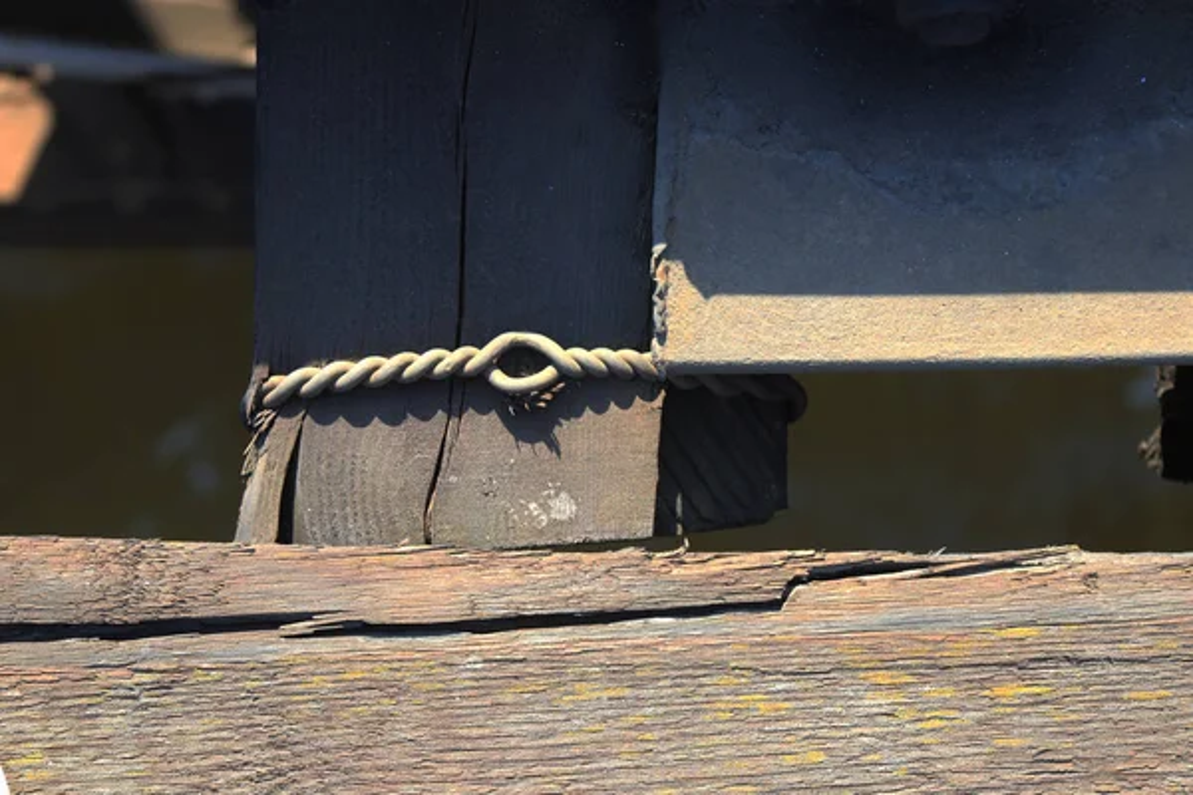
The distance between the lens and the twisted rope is 1.113m.
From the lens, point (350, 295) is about 1.146m away.
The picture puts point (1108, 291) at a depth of 1.100m.
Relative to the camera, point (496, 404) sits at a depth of 1.128m.
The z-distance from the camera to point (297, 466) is 1.127m.
